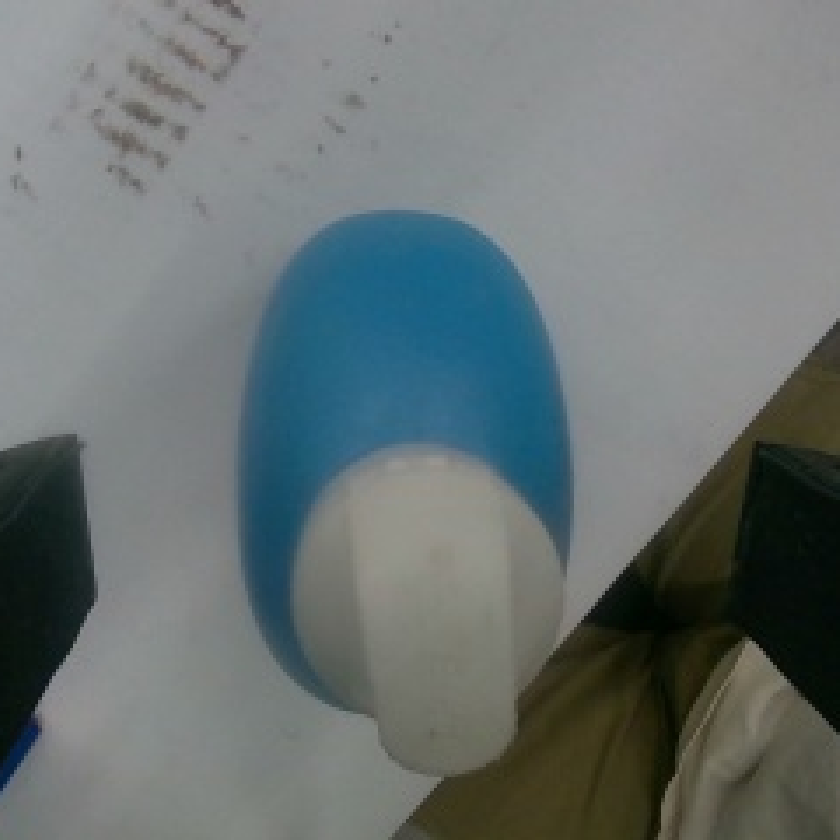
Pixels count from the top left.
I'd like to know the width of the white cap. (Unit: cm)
About 3.2 centimeters.
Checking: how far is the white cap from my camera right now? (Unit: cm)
About 8.4 centimeters.
